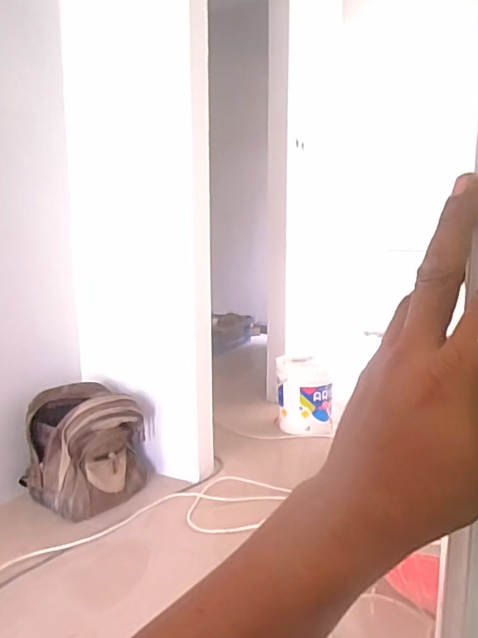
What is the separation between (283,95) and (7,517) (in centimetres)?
228.0

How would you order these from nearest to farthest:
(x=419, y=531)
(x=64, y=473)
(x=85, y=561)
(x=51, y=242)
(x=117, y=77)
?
(x=419, y=531)
(x=85, y=561)
(x=64, y=473)
(x=117, y=77)
(x=51, y=242)

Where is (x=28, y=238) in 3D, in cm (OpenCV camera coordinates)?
(-86.2, -33.1, 200.5)

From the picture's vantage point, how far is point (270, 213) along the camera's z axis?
2.730 metres

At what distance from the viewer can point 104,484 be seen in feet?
5.428

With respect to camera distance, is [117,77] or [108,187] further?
[108,187]

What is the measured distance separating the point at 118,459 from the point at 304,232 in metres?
1.606

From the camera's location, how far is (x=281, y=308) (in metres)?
2.791

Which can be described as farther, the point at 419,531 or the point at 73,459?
the point at 73,459

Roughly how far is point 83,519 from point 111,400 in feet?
1.301

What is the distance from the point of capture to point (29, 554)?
1.443 metres

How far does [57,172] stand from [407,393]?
202.8 cm

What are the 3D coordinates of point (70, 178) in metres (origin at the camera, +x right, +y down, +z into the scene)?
(-0.686, -0.569, 1.990)

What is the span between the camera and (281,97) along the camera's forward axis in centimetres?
256.3

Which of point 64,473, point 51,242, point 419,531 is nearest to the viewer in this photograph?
point 419,531

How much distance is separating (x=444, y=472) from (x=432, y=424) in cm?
2.0

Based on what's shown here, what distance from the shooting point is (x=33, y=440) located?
167.5 centimetres

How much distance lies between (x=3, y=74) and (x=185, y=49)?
669 millimetres

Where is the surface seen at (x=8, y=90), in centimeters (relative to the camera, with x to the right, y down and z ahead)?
(-83.5, -83.0, 177.7)

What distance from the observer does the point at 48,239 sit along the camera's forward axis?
81.06 inches

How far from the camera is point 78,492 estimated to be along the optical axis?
1611 mm

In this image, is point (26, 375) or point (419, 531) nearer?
point (419, 531)

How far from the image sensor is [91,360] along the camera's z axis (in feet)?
6.956
